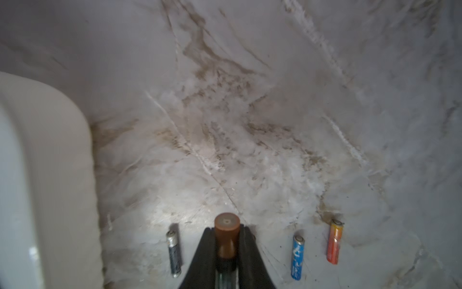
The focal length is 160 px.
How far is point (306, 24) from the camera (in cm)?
13.6
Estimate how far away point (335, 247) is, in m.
0.17
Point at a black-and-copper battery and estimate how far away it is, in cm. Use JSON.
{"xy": [172, 236], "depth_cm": 15.4}
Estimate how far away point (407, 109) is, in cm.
15.6
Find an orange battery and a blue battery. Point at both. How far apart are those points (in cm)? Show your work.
Orange battery: at (336, 225), depth: about 16.4 cm
Blue battery: at (299, 241), depth: about 16.4 cm
Difference across the image: about 4.1 cm
Depth difference = 16.4 - 16.4 = 0.0 cm
Straight-line distance = sqrt(difference across the image^2 + depth difference^2) = sqrt(4.1^2 + 0.0^2) = 4.1 cm
